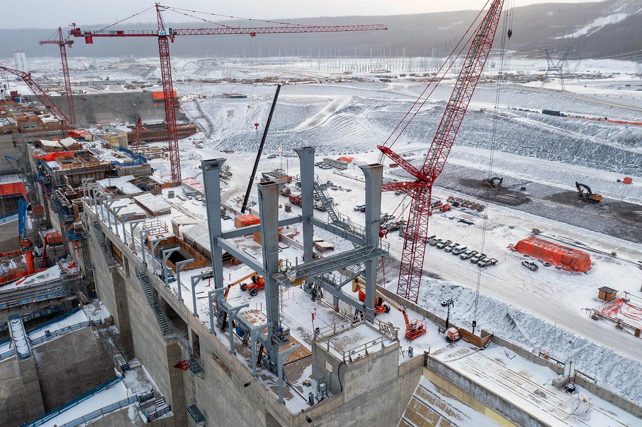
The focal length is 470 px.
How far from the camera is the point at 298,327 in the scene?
29.9 m

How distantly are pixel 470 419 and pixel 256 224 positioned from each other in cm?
2357

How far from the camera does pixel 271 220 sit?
2439cm

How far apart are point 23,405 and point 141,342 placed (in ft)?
39.5

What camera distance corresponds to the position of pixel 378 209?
92.7 ft

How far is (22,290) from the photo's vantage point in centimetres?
5288

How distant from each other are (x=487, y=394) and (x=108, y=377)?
39.6 meters

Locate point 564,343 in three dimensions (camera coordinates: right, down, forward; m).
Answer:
(22.25, 11.84, 42.91)

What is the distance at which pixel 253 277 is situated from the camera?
3466 centimetres

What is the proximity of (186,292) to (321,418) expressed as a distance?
15.6 metres

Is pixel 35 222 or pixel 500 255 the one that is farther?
pixel 35 222

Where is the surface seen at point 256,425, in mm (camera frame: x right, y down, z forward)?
(-3570, 11765, 26047)

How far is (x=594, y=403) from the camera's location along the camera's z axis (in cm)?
2367

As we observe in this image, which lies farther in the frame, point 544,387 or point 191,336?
point 191,336

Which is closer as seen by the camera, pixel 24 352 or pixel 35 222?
pixel 24 352

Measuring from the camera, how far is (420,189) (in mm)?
52000

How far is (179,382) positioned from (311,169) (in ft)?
64.9

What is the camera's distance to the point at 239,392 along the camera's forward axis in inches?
1075

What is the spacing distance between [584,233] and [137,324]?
197 feet

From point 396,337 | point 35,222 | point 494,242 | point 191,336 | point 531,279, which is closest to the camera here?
point 396,337

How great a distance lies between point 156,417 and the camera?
119 feet

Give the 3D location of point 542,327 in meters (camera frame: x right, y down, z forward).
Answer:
(21.14, 10.89, 44.94)

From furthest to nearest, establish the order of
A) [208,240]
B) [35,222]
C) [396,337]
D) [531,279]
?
[35,222], [531,279], [208,240], [396,337]
